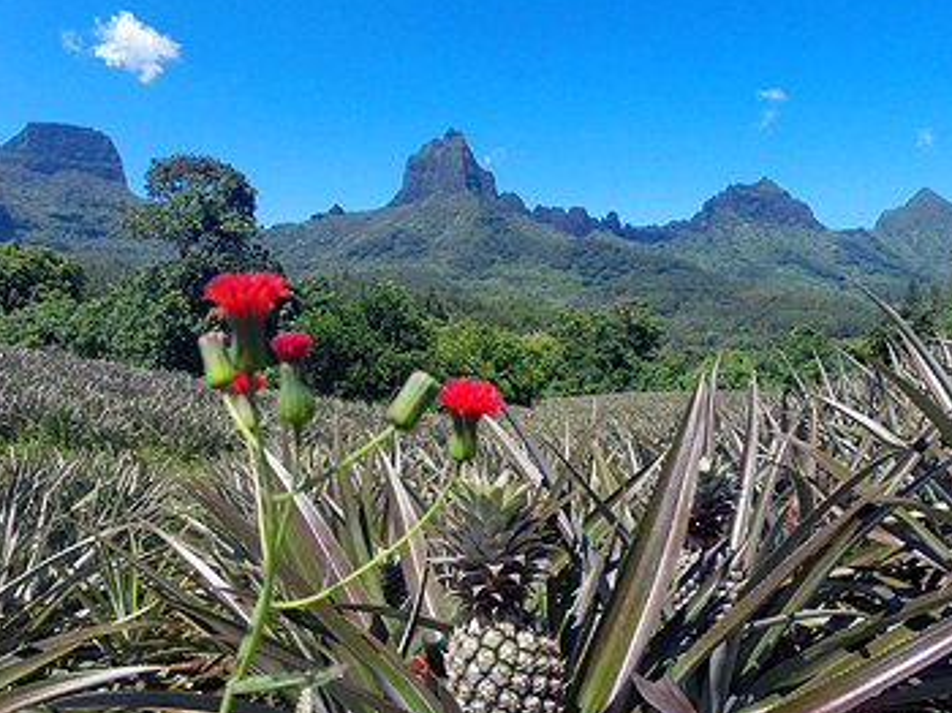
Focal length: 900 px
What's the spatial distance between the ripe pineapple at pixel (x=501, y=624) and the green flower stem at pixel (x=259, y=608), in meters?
0.216 meters
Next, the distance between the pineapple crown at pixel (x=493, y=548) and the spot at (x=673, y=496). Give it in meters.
0.172 meters
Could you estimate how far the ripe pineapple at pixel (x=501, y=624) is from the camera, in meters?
0.774 meters
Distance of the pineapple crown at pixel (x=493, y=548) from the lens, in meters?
0.768 meters
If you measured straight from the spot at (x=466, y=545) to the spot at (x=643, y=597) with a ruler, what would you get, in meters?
0.167 meters
